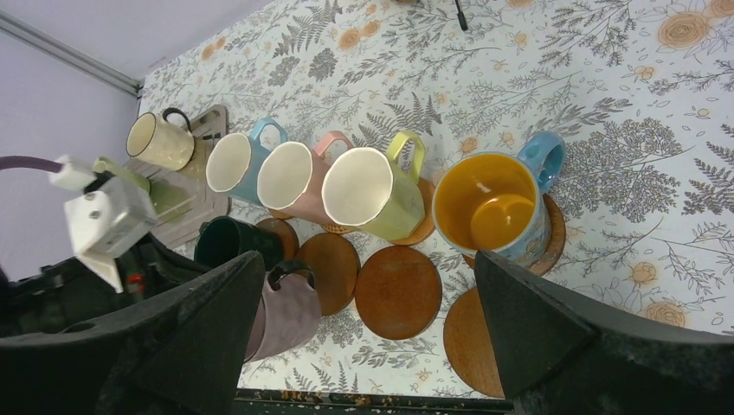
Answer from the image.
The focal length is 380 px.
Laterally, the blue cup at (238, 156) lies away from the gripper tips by 17.4 centimetres to the left.
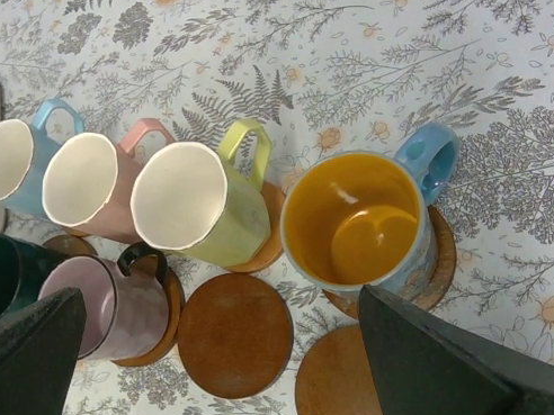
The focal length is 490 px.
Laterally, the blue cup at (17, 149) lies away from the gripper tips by 19.5 centimetres to the left.
